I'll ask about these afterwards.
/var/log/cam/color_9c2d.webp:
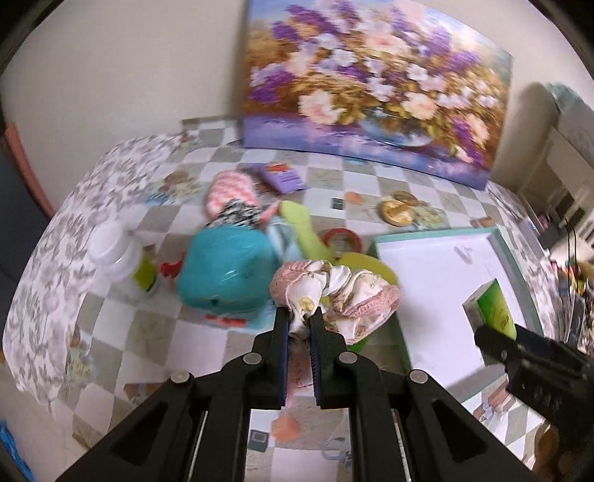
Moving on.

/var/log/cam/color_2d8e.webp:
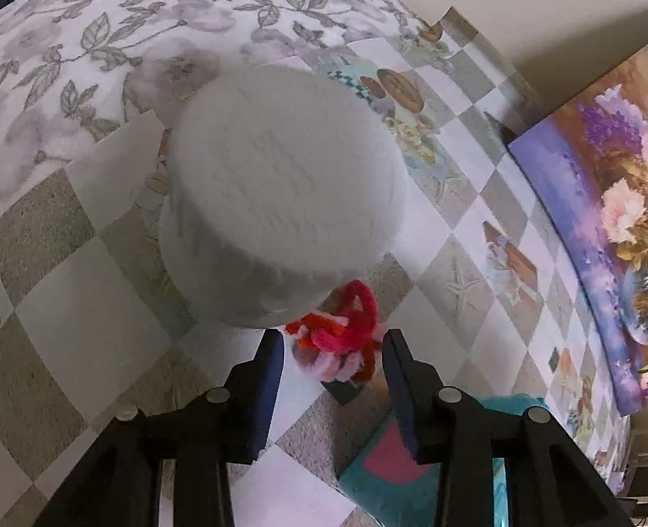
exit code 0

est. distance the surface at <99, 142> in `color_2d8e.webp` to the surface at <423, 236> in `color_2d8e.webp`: 21 centimeters
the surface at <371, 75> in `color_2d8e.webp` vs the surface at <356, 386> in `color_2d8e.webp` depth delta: 7 centimeters
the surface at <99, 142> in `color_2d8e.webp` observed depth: 13 centimeters
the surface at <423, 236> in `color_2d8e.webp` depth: 20 centimeters
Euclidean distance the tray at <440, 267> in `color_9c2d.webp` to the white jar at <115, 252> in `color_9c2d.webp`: 41 centimeters
